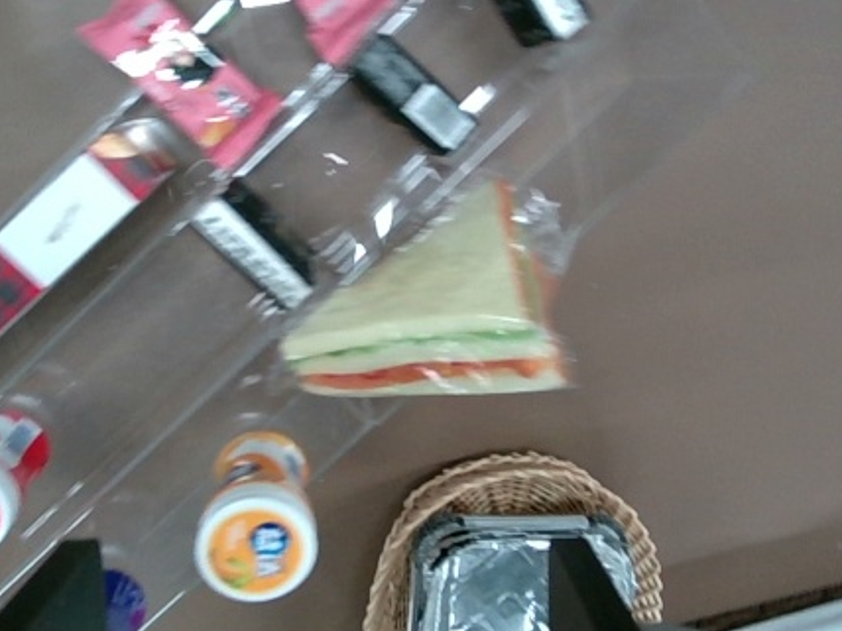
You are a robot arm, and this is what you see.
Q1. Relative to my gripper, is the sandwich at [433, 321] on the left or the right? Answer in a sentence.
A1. To center on the sandwich at [433, 321], the arm must translate right.

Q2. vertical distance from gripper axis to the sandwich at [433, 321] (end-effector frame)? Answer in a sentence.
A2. For the arm to point straight at the sandwich at [433, 321], its up/down shift in the gripper's own frame is 13 mm up.

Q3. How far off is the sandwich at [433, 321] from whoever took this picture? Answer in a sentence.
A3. In this image, the depth of the sandwich at [433, 321] is roughly 340 mm.

